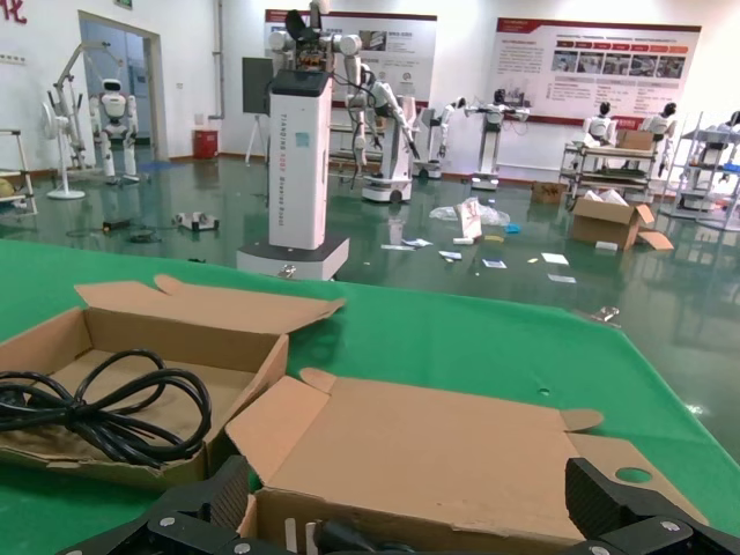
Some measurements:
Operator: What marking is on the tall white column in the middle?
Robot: It has lettering running vertically down its side, partly in red.
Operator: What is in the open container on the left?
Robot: A coiled black cable
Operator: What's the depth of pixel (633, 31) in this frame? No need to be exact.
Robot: Roughly 20 feet
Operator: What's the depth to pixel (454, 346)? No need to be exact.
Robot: Roughly 2 feet
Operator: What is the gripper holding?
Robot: The gripper's jaws are open and don't appear to be holding anything.
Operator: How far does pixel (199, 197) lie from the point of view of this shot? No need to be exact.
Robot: Roughly 18 feet
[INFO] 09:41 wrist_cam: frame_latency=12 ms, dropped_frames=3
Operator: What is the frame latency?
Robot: The frame latency is 12 ms.
